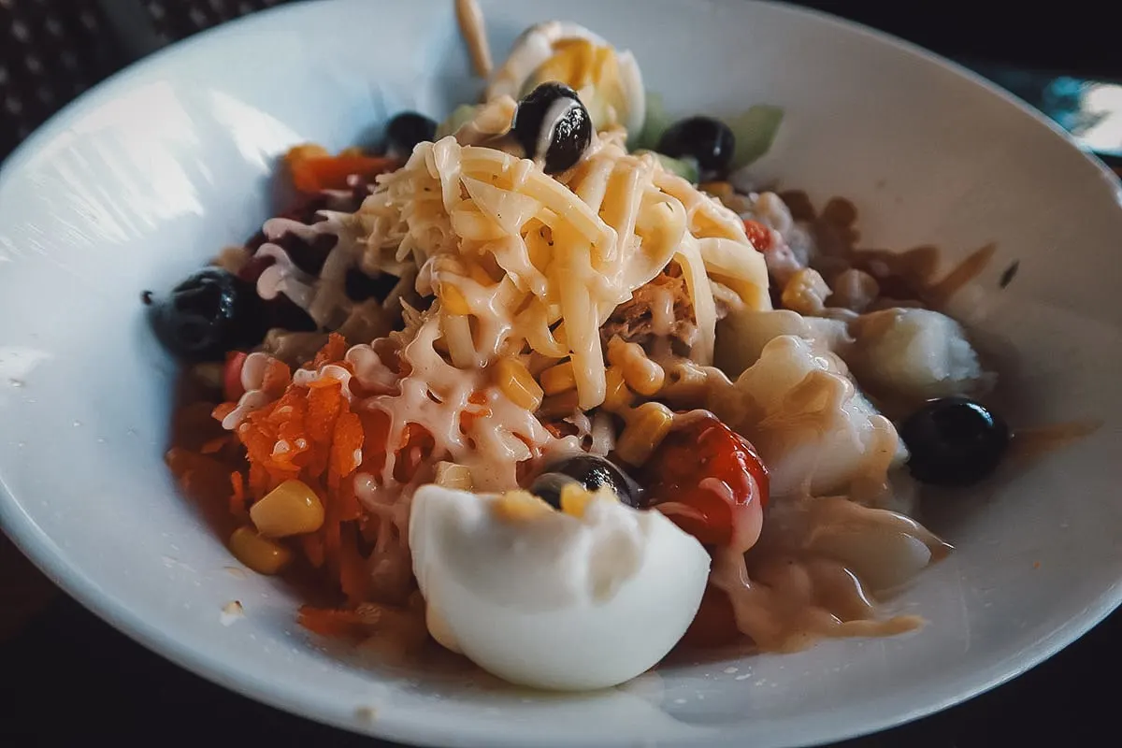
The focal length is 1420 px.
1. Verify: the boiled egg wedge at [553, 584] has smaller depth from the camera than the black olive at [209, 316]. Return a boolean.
True
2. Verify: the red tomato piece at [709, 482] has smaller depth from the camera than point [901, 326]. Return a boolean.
True
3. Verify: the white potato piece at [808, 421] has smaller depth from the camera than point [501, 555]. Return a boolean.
False
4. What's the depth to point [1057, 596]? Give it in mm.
231 millimeters.
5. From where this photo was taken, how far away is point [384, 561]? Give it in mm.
251 millimeters.
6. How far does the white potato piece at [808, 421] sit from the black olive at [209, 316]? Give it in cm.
12.1 centimeters.
